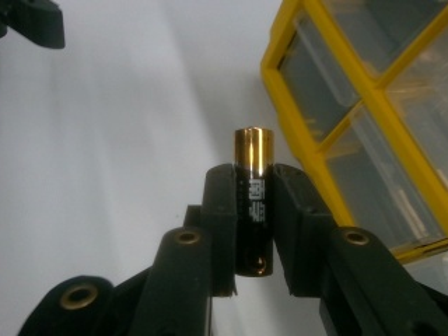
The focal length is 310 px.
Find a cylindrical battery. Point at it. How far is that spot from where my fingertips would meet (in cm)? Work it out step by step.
Where the fingertips would meet: pixel (248, 185), depth ≈ 11.2 cm
Cylindrical battery: pixel (252, 157), depth ≈ 9.9 cm
Ahead = object depth − fingertip depth = 9.9 − 11.2 = -1.3 cm
Right of the fingertips ≈ 0.0 cm
Down from the fingertips ≈ -1.0 cm
Total distance = √(ahead² + right² + down²) = √((-1.3)² + 0.0² + (-1.0)²) = 1.6 cm
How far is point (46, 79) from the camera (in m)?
0.308
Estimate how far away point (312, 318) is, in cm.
25.8
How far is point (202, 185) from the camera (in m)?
0.292
